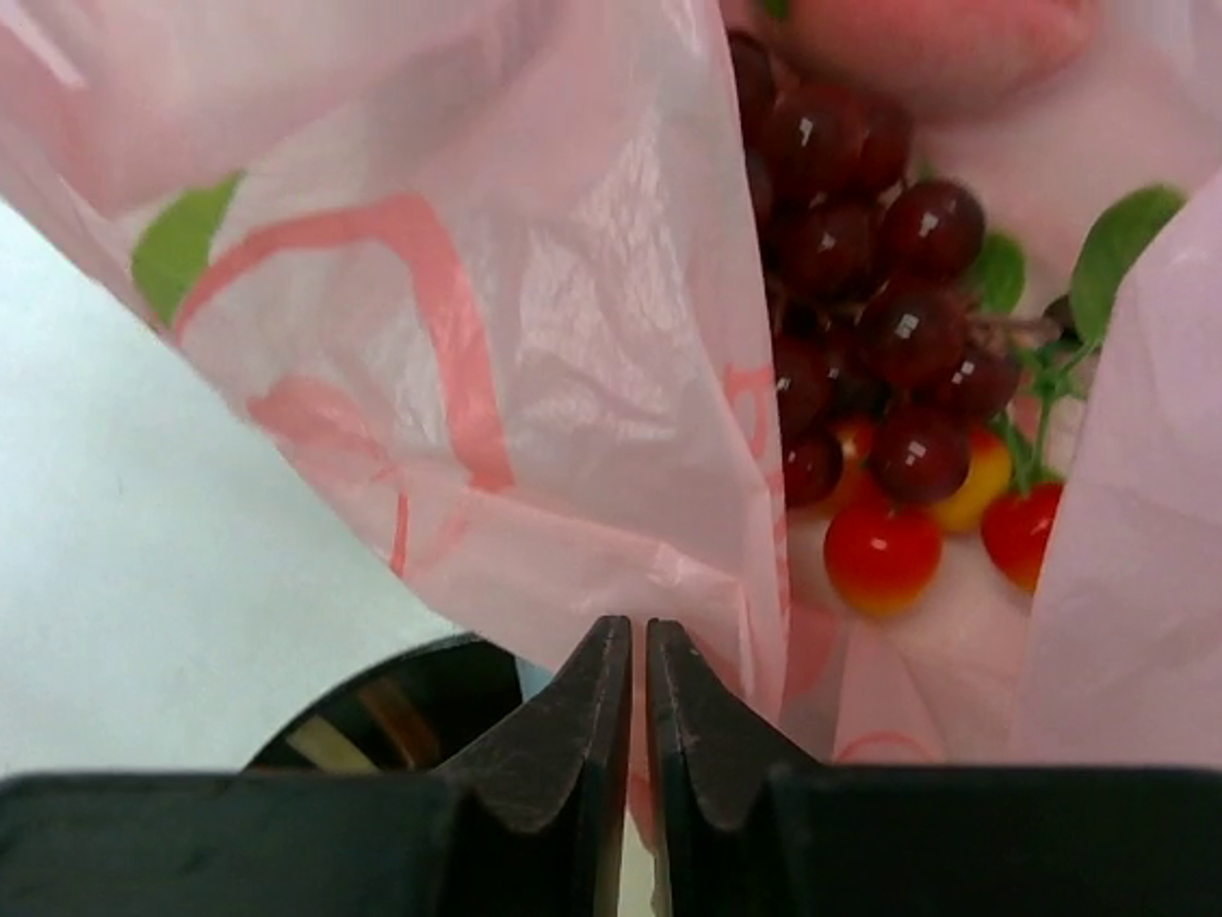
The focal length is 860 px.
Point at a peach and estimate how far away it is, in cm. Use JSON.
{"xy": [934, 35], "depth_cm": 16.6}
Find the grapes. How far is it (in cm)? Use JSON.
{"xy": [861, 282], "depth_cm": 16.8}
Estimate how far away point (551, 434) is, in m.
0.145
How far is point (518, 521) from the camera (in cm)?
14.7
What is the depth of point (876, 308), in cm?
16.3
